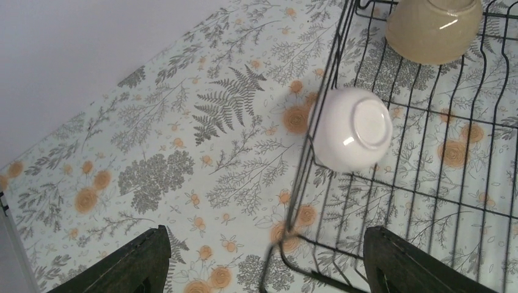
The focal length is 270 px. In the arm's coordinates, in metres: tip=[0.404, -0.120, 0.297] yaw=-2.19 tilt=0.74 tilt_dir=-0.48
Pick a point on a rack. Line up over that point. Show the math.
Rack: at (436, 193)
Spot straight below the gripper: (293, 229)
Offset right in the image ≈ 0.193 m
Offset up in the image ≈ 0.043 m
Image right, in the arm's axes = (cos(yaw), sin(yaw)) = (cos(-2.19), sin(-2.19)) = (-0.580, -0.814)
Image up, in the arm's axes = (-sin(yaw), cos(yaw)) = (0.814, -0.580)
Move = offset right × image right + offset up × image up = 0.193 × (-0.580, -0.814) + 0.043 × (0.814, -0.580) = (-0.077, -0.182) m
Target = tip + move = (0.404, -0.120) + (-0.077, -0.182) = (0.327, -0.302) m
Distance to move = √((-0.077)² + (-0.182)²) = 0.198 m
Lined up before moving (within 0.02 m)? 0.198 ≥ 0.02, so no
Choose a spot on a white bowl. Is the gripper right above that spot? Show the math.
White bowl: at (351, 140)
Spot straight below the gripper: (293, 229)
Offset right in the image ≈ 0.072 m
Offset up in the image ≈ 0.095 m
Image right, in the arm's axes = (cos(yaw), sin(yaw)) = (cos(-2.19), sin(-2.19)) = (-0.580, -0.814)
Image up, in the arm's axes = (-sin(yaw), cos(yaw)) = (0.814, -0.580)
Move = offset right × image right + offset up × image up = 0.072 × (-0.580, -0.814) + 0.095 × (0.814, -0.580) = (0.036, -0.114) m
Target = tip + move = (0.404, -0.120) + (0.036, -0.114) = (0.440, -0.234) m
Distance to move = √(0.036² + (-0.114)²) = 0.120 m
Lined up (within 0.02 m)? 0.120 ≥ 0.02, so no
